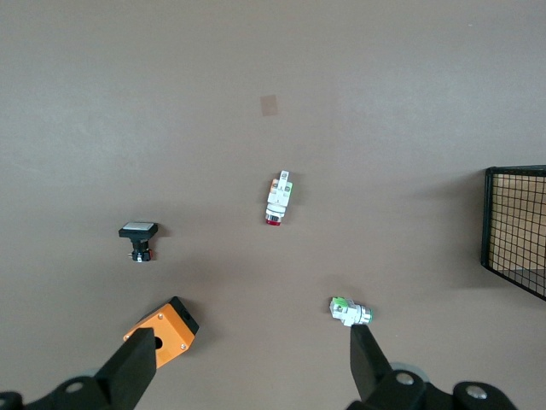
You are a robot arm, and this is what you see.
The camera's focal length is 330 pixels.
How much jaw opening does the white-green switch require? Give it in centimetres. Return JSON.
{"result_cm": 3.5}
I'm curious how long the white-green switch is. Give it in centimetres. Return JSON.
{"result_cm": 6.8}
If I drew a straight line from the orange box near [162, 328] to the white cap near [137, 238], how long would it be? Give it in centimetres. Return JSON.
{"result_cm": 13.9}
